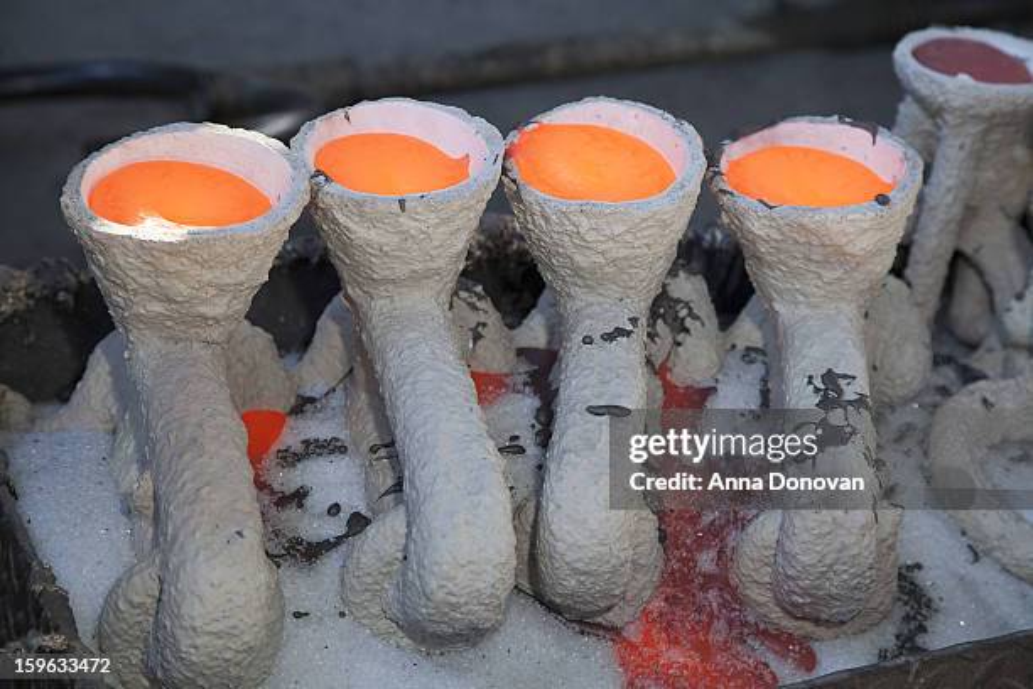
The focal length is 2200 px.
At its longest, the ceramic casting mold seen at <424, 367> measures roughly 26.5cm.
The direct distance between the ceramic casting mold seen at <424, 367> and the white ceramic shell mold seen at <193, 412> works out to 11.4cm.
The estimate for the length of the mold opening seen at <201, 154> is 9.7cm.
The range from the camera to the mold opening seen at <201, 154> is 108.8cm.
Along the camera's viewing axis, the white ceramic shell mold seen at <193, 412> is 105.7cm out.
